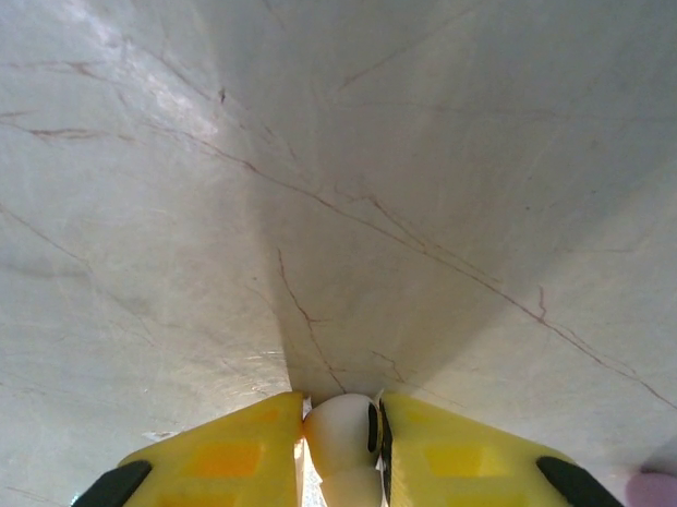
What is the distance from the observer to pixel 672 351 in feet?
0.249

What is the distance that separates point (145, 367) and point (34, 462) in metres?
0.068

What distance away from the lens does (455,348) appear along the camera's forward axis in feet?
0.258

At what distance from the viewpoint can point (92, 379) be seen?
9.2cm

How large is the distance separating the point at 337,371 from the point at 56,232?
5.5 centimetres

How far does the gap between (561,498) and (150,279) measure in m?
0.068

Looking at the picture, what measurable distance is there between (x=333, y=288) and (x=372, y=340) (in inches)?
0.58

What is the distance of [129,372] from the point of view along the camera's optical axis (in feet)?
0.293

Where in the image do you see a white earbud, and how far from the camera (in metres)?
(342, 435), 0.083 metres

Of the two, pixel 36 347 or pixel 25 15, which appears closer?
pixel 25 15

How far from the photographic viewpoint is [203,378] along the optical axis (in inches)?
3.52

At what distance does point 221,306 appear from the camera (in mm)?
75

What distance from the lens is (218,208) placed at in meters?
0.062

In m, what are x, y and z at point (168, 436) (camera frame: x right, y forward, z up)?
(-0.043, 0.107, -0.046)

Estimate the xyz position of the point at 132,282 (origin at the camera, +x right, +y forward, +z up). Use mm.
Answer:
(-35, 72, -5)

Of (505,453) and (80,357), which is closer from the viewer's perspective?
(505,453)

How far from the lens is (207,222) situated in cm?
6.4

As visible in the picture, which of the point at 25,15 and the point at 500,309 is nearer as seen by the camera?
the point at 25,15
